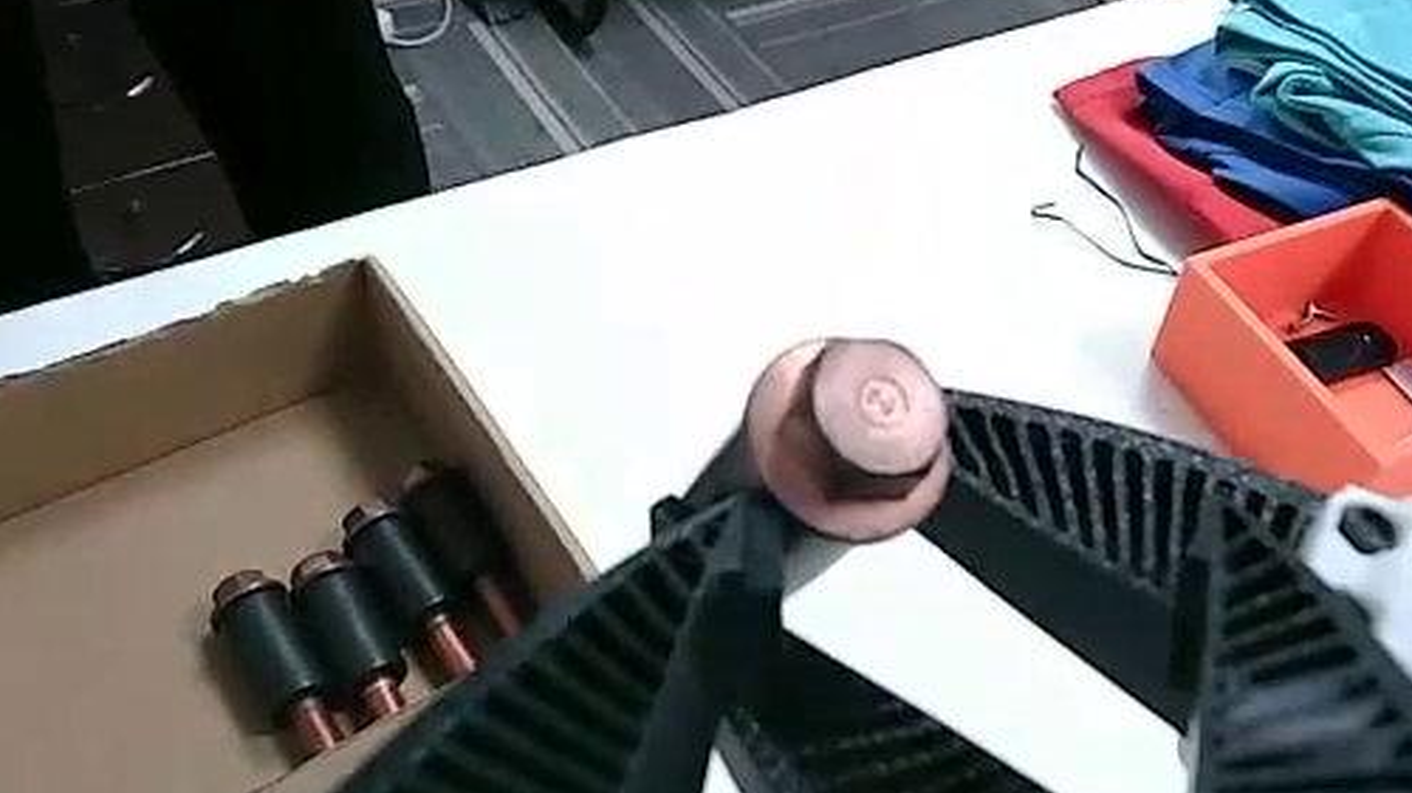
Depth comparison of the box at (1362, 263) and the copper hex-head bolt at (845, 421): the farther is the box.
